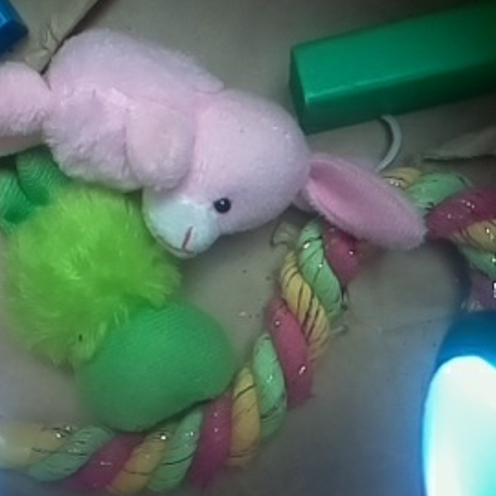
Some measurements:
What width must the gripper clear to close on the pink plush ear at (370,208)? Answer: I'd put it at 0.014 m.
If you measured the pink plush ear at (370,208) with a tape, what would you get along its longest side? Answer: About 0.027 m.
